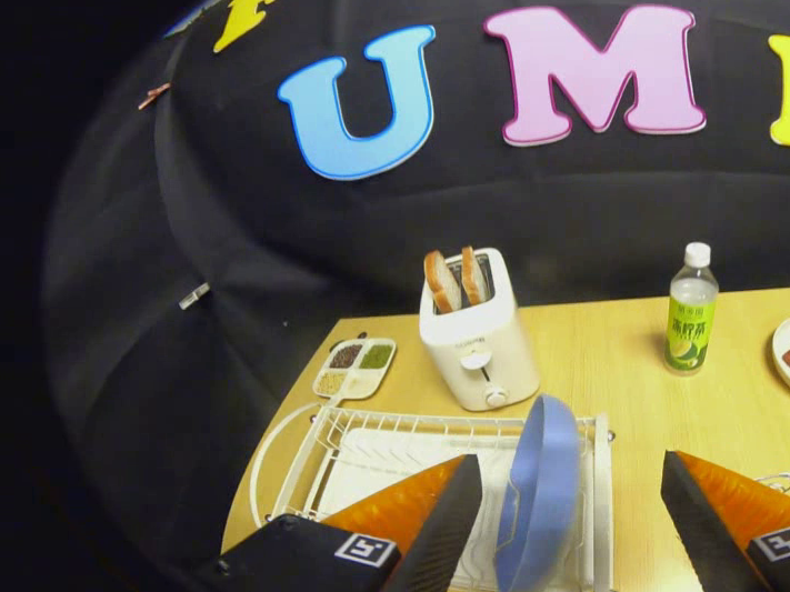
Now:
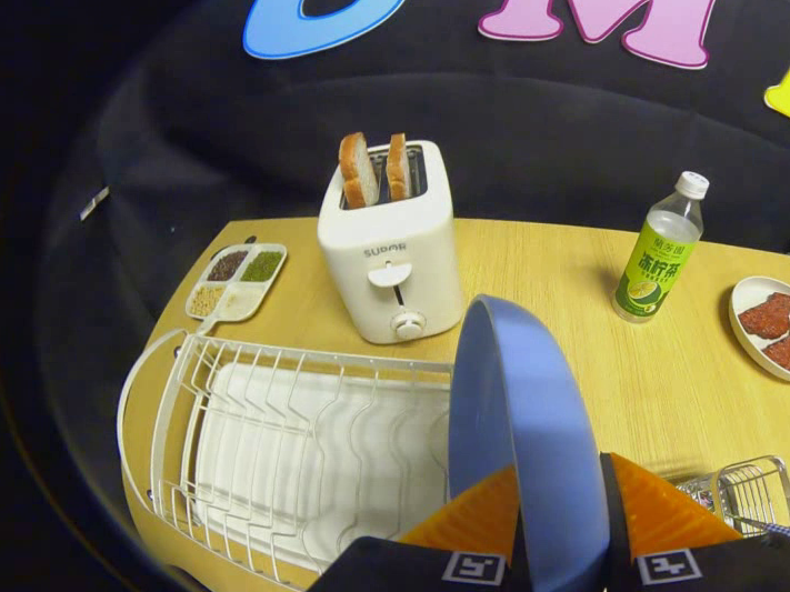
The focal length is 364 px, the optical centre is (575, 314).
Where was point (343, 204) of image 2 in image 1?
[436, 311]
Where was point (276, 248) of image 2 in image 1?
[385, 342]
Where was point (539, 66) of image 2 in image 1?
[565, 162]
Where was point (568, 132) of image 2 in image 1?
[607, 217]
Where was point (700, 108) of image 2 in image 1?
[715, 164]
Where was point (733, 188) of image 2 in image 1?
[772, 231]
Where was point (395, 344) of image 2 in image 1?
[488, 410]
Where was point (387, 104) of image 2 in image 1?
[451, 213]
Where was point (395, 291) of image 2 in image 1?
[482, 372]
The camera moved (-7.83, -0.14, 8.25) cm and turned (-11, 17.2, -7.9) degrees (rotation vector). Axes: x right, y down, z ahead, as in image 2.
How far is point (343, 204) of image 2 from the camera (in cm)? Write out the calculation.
Same point in image 1: (436, 311)
Lens distortion: too large to triangulate
Depth ≈ 25.9 cm
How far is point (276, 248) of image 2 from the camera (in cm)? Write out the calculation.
Same point in image 1: (385, 342)
Lens distortion: too large to triangulate
Depth ≈ 38.0 cm
